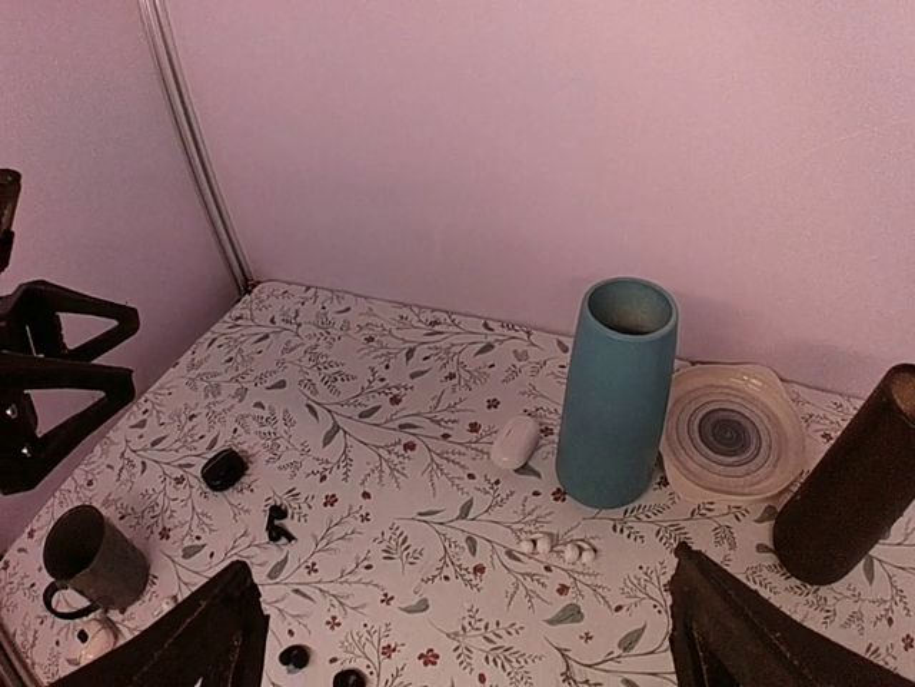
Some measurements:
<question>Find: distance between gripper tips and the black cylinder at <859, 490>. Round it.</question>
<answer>about 34 centimetres</answer>
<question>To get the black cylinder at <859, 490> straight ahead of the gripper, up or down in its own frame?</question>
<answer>down</answer>
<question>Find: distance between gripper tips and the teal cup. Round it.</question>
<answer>about 25 centimetres</answer>
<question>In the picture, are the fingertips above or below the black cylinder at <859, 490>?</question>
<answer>below</answer>
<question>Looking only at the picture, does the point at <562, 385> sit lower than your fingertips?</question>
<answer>no</answer>
